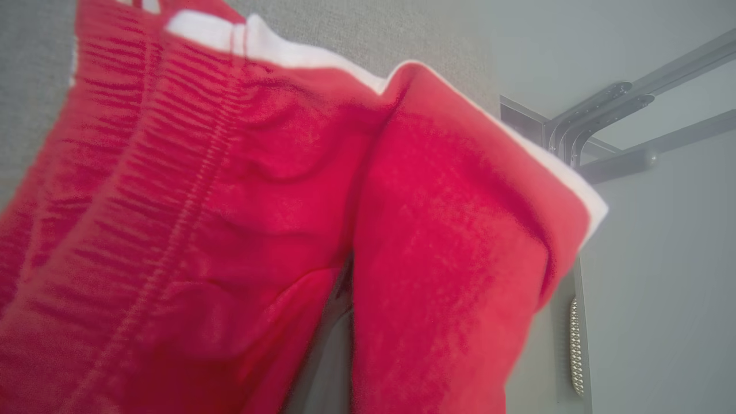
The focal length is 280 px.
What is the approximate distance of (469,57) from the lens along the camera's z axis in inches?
8.09

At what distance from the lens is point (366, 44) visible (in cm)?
17.1

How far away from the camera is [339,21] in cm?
16.8

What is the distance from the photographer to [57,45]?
11.1 centimetres

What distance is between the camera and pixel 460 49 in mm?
204

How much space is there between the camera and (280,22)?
0.153m

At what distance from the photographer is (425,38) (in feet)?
0.628

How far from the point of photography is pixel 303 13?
0.525ft

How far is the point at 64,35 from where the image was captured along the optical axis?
0.369 feet
